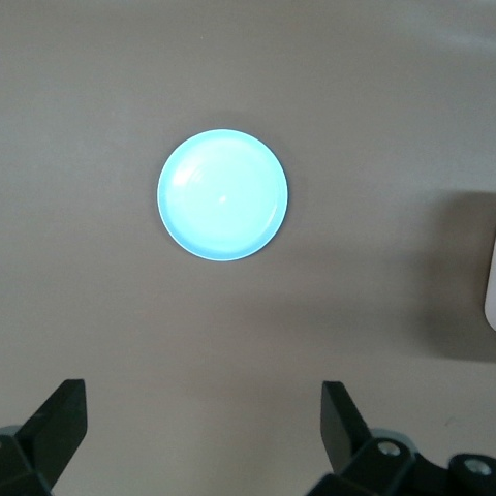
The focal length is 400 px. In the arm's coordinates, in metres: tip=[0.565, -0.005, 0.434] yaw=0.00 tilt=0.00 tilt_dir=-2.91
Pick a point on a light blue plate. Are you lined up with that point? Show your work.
Light blue plate: pixel (222, 194)
Spot straight below the gripper: (223, 267)
Error right in the picture ≈ 0.001 m
Error up in the picture ≈ 0.108 m
Picture right, in the arm's axes = (cos(yaw), sin(yaw)) = (cos(0.00), sin(0.00)) = (1.000, 0.000)
Picture up, in the arm's axes = (-sin(yaw), cos(yaw)) = (0.000, 1.000)
Move = error right * picture right + error up * picture up = 0.001 * (1.000, 0.000) + 0.108 * (0.000, 1.000) = (0.001, 0.108) m
Target = tip + move = (0.565, -0.005) + (0.001, 0.108) = (0.566, 0.103) m
Length of the move = sqrt(0.001^2 + 0.108^2) = 0.108 m
Lined up (within 0.02 m)? 0.108 >= 0.02, so no
